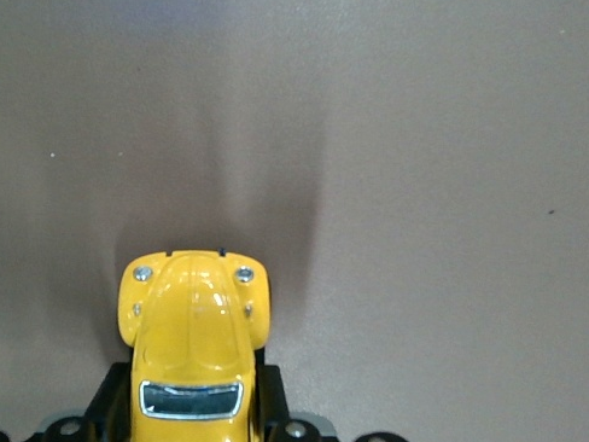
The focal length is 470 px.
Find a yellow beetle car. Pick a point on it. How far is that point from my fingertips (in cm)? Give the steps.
Where the fingertips would meet: pixel (197, 390), depth ≈ 16.4 cm
Yellow beetle car: pixel (194, 308), depth ≈ 13.4 cm
Forward = object depth - fingertip depth = 13.4 - 16.4 = -3.0 cm
Right of the fingertips ≈ 0.1 cm
Down from the fingertips ≈ -3.4 cm
Total distance = sqrt(forward^2 + right^2 + down^2) = sqrt((-3.0)^2 + 0.1^2 + (-3.4)^2) = 4.5 cm
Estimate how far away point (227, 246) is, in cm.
15.5
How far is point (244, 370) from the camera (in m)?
0.132
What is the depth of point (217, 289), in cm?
13.7
